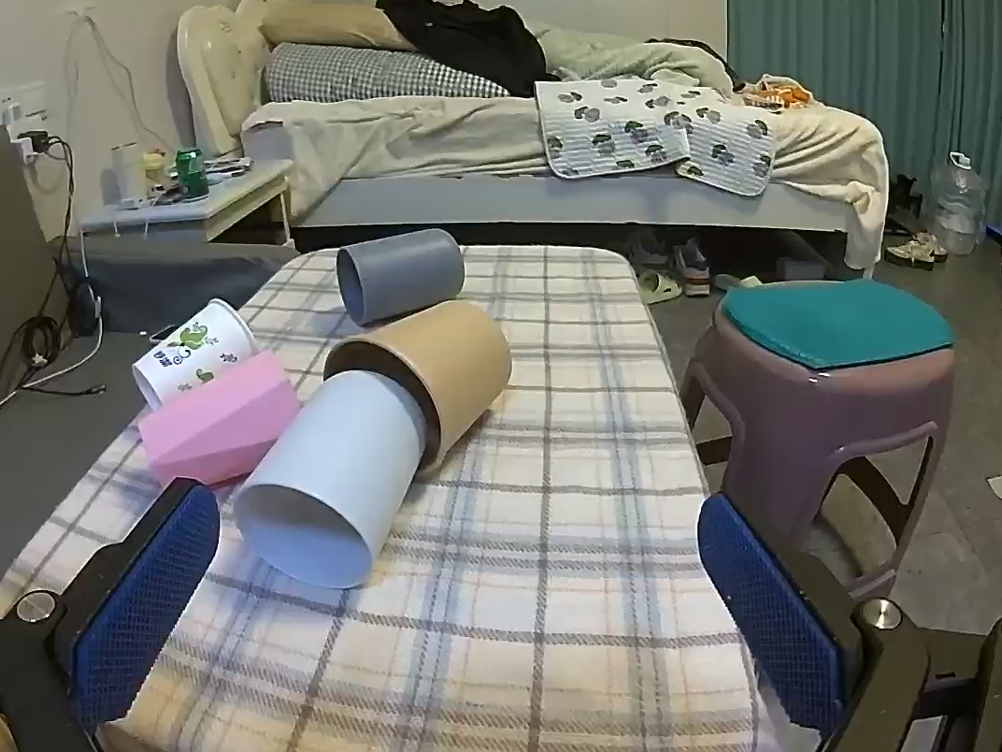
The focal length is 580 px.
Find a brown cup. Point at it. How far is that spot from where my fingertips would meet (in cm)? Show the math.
Where the fingertips would meet: pixel (466, 479), depth ≈ 12.9 cm
Brown cup: pixel (449, 354), depth ≈ 31.7 cm
Forward = object depth - fingertip depth = 31.7 - 12.9 = 18.8 cm
Right of the fingertips ≈ -0.8 cm
Down from the fingertips ≈ -1.7 cm
Distance = √(forward² + right² + down²) = √(18.8² + (-0.8)² + (-1.7)²) = 18.9 cm
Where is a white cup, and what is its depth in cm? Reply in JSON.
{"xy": [215, 338], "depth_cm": 37.6}
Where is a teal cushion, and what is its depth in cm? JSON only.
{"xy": [823, 325], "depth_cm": 54.5}
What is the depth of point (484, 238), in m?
1.65
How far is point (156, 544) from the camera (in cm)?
8.1
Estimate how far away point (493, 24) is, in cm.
168.7
